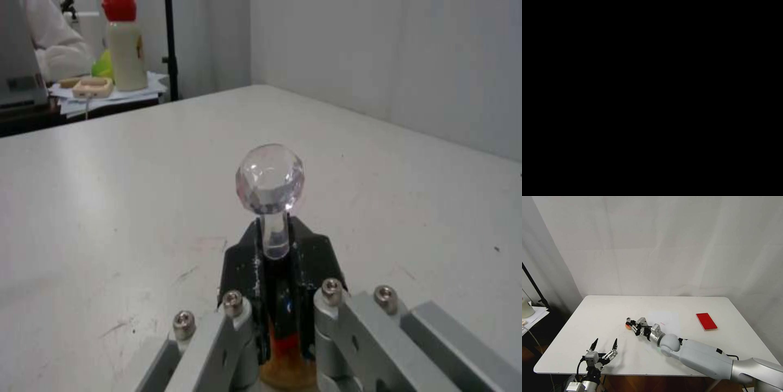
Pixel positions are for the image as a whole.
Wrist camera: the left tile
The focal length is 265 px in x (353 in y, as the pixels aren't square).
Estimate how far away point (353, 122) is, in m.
0.408
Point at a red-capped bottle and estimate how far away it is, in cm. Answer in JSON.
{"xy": [124, 45], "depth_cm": 70.3}
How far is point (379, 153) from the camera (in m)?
0.322
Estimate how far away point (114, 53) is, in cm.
70.9
